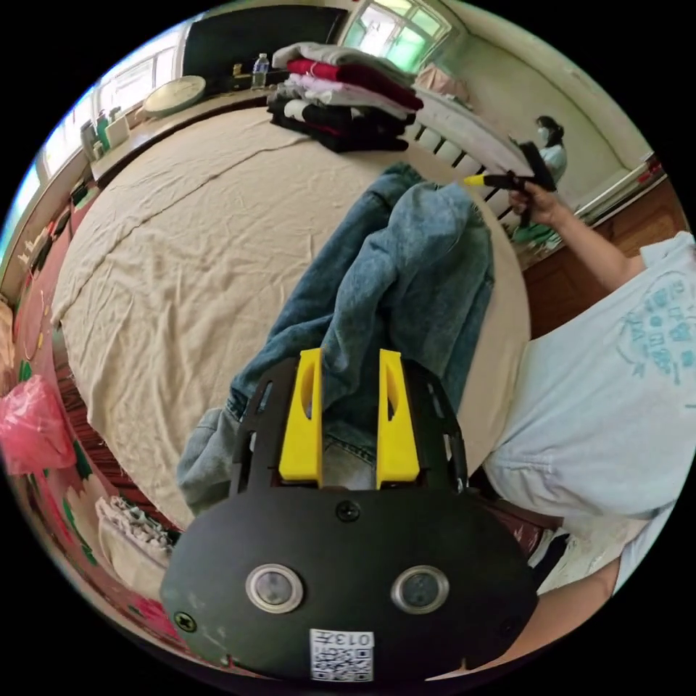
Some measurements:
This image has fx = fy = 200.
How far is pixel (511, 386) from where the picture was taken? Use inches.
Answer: 16.0 in
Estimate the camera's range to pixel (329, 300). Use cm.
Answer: 28.4 cm
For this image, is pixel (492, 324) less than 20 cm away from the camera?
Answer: nope
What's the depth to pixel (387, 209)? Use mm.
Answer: 345 mm
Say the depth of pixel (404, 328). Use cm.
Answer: 31.2 cm
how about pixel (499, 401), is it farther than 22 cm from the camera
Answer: yep
